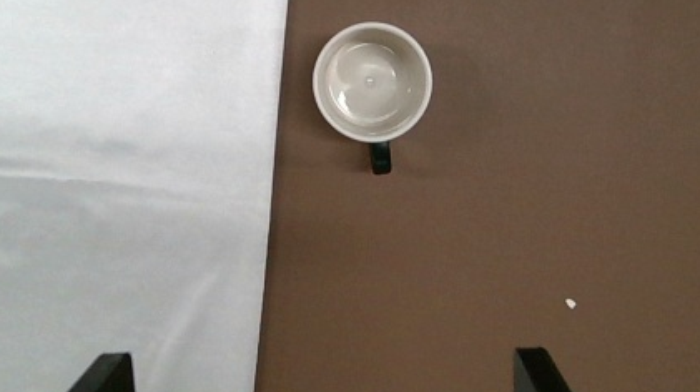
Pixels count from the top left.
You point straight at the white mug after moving 20 mm right and 51 mm up.
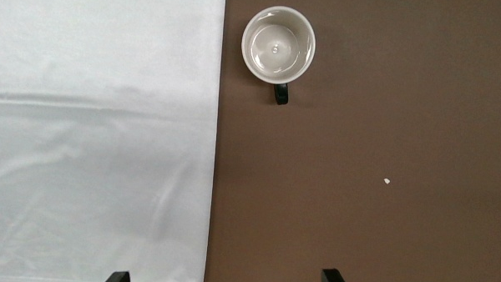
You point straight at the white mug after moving 60 mm right and 203 mm up.
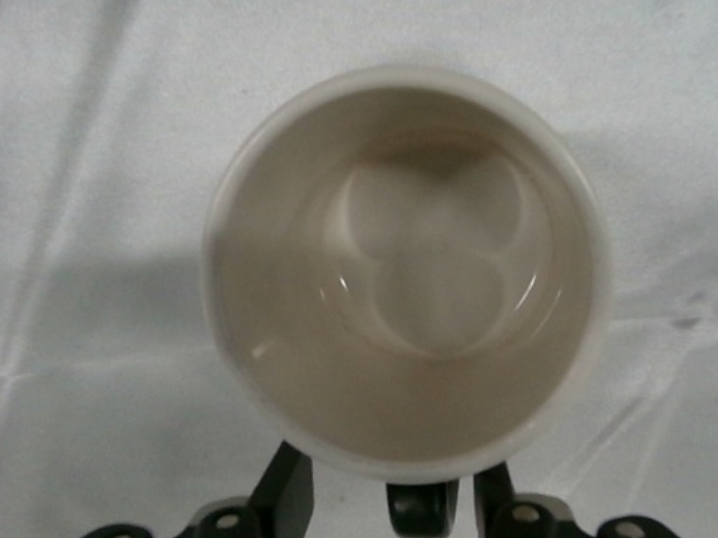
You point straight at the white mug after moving 3 mm right and 51 mm up.
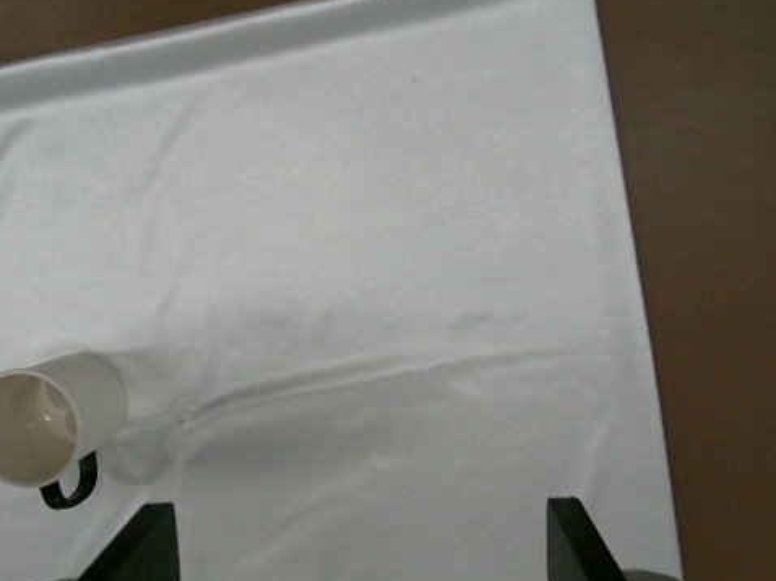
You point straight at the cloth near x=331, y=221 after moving 51 mm left and 65 mm up.
